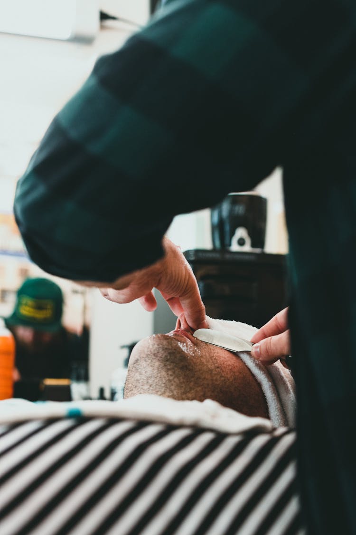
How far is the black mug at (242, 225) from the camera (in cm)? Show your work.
Endpoints: (238, 193), (238, 251)
True size ≈ 29.8 cm
Size in the image = 251 − 193 = 58 px
Focal length ≈ 510 px
Distance from the camera = focal length × true size / size in the image = 510 × 29.8 / 58 = 262.0 cm
